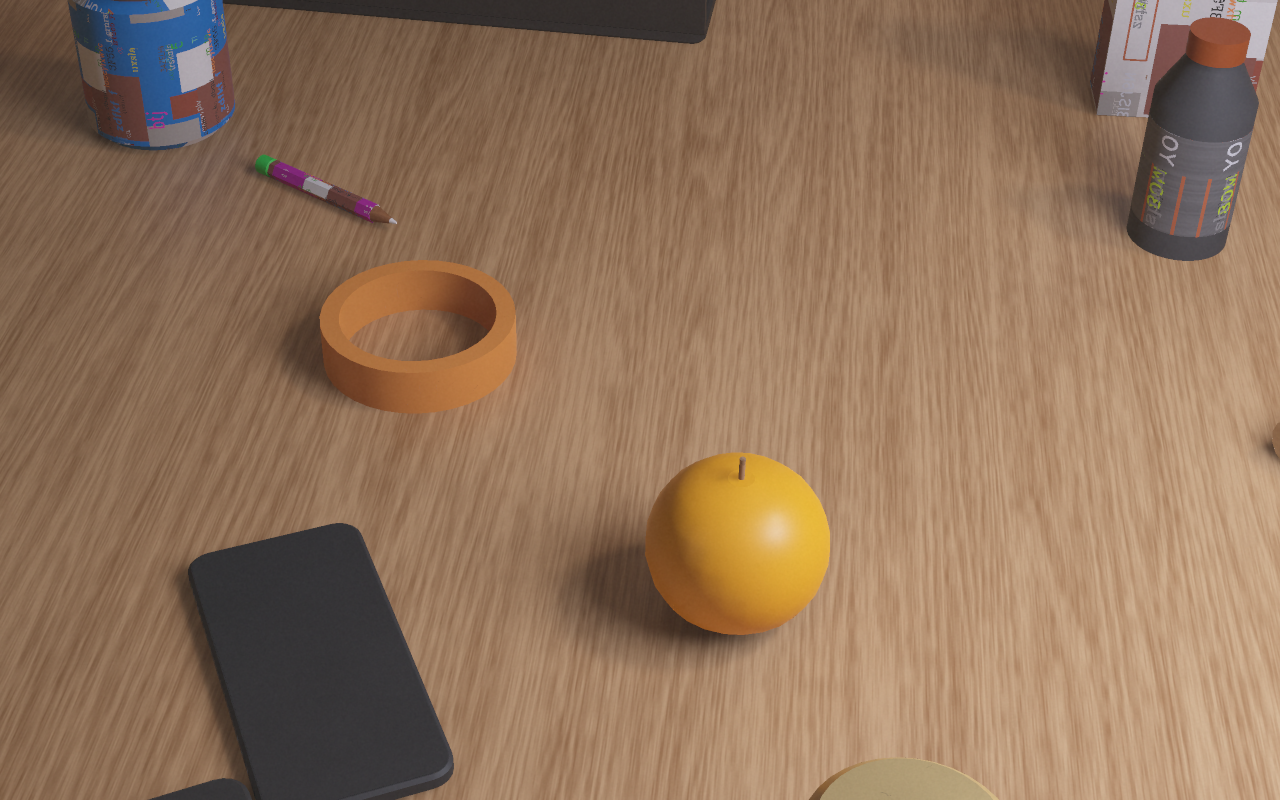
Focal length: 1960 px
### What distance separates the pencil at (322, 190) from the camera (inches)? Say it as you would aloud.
forty-two inches

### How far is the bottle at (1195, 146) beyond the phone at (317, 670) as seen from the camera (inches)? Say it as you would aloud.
nine inches

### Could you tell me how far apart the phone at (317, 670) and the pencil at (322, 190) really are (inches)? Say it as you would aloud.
fourteen inches

